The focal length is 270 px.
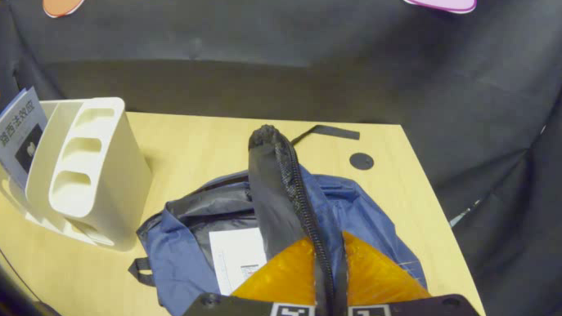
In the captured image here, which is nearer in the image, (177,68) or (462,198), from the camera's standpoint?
(177,68)

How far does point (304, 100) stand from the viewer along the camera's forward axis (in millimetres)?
626

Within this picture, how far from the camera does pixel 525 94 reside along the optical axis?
44.7 centimetres

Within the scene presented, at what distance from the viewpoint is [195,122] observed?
0.689 m

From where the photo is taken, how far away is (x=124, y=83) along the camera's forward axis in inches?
25.11

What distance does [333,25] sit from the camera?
468 mm

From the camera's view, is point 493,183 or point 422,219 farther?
point 493,183

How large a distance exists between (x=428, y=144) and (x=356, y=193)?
0.348 meters

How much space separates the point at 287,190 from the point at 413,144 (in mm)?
616

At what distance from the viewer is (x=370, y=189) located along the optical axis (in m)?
0.511

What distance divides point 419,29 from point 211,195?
52.4cm

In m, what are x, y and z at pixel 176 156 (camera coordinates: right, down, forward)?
(-0.243, -0.002, 0.590)

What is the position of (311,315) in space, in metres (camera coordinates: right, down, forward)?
(0.007, 0.057, 0.071)

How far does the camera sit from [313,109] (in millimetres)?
649

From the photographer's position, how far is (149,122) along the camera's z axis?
0.692 m

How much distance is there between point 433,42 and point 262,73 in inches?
15.07

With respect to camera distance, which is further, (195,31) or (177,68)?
(177,68)
